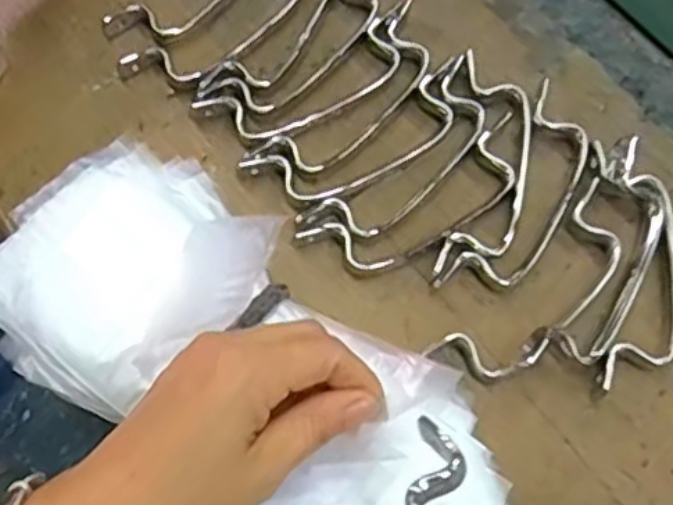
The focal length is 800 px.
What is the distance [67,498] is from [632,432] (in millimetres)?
256

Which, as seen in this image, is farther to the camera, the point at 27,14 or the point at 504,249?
the point at 27,14

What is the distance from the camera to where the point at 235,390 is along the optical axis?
289 millimetres

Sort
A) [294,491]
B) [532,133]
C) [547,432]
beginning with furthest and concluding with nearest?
[532,133], [547,432], [294,491]

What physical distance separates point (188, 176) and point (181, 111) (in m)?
0.05

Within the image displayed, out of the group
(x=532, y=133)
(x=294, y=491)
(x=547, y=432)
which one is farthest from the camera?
(x=532, y=133)

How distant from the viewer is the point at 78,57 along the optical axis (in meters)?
0.46

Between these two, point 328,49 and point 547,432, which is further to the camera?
point 328,49

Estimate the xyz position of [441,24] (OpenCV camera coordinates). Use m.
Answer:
(0.059, -0.129, 0.461)

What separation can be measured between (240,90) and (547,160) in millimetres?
167

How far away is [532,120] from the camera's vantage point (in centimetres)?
43.1

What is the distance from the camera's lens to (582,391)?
0.39 m

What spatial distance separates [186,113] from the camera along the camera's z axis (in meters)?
0.45

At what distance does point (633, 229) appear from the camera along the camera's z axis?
0.42 m

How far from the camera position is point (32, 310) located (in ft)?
1.21

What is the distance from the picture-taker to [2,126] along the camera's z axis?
1.457 feet

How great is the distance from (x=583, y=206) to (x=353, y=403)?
166 millimetres

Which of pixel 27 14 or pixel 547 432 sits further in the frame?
pixel 27 14

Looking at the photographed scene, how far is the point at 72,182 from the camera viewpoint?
395mm

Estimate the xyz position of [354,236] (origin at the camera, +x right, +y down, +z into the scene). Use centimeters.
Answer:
(0.9, -0.8, 41.0)

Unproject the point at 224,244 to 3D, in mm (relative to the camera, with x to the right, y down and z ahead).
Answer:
(-52, -3, 367)

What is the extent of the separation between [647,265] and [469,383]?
0.345 feet

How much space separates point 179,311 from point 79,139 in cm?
13.9
